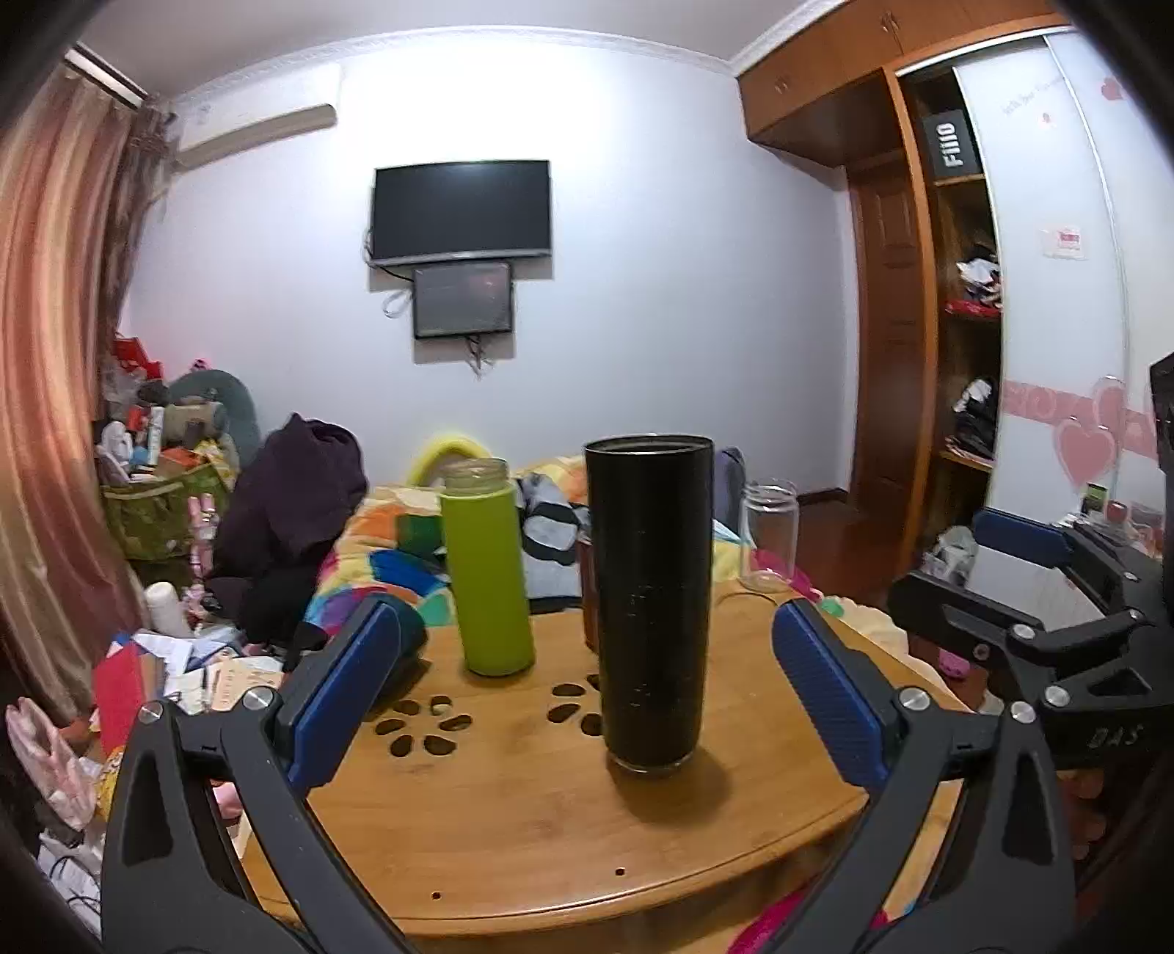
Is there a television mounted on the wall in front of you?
Yes, a television is mounted on the wall.
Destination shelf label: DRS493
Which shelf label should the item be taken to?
DRS493
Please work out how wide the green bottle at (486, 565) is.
About 61 millimetres.
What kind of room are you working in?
A cluttered bedroom
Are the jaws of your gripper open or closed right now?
Open
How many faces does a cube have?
A cube has six faces.
